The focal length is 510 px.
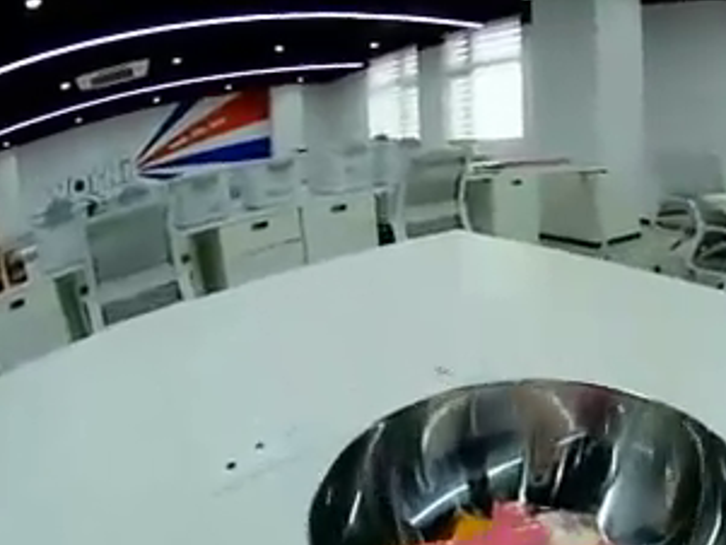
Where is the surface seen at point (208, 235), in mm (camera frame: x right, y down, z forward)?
(-726, -193, 2308)

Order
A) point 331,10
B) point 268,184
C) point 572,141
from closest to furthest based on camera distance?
point 268,184 < point 572,141 < point 331,10

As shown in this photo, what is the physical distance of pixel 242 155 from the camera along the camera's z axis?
694.6 cm

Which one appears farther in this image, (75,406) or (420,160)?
(420,160)

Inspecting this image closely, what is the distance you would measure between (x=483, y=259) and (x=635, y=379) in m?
0.516

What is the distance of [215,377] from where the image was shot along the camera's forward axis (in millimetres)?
587

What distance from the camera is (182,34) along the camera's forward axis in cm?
523.0

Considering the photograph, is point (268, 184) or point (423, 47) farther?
point (423, 47)

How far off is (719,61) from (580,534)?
5.103 m

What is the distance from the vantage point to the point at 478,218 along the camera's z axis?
2946 mm

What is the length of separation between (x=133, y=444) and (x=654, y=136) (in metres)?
5.188

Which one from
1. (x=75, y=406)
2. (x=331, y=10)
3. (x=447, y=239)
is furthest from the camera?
(x=331, y=10)

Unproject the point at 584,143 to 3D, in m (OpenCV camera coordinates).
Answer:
(1.725, -1.118, 3.804)

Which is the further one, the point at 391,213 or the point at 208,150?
the point at 208,150

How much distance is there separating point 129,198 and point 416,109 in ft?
16.456

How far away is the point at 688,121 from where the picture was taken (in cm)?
403.1

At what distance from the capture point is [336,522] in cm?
20.6

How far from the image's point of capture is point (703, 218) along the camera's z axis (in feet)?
6.628

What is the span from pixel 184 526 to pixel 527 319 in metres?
0.463

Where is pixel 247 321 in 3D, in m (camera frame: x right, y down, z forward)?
(-0.179, 0.068, 0.765)

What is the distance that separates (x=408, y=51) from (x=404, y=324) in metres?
6.550

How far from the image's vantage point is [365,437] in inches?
9.96

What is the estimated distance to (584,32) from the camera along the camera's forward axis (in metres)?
3.608
